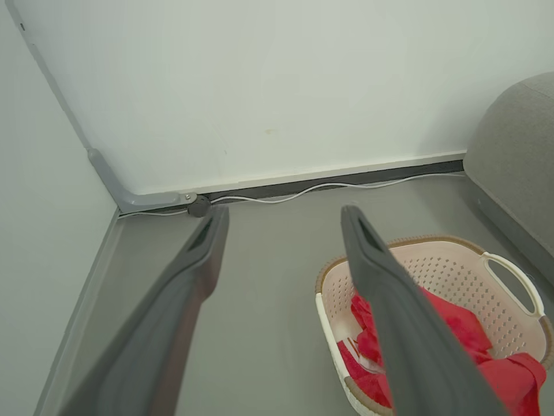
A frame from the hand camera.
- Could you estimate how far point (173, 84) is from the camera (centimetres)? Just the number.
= 52.3
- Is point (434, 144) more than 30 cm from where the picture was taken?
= Yes.
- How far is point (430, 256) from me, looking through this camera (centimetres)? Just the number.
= 46.1
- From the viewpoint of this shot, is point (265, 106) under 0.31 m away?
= No.
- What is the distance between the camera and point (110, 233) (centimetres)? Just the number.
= 59.3
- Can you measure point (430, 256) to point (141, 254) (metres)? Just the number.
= 0.566
